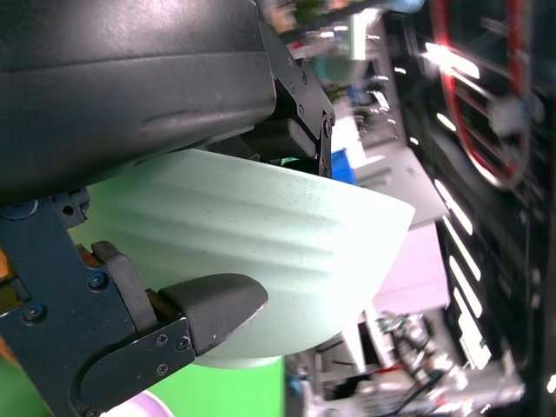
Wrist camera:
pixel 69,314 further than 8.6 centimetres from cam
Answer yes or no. no
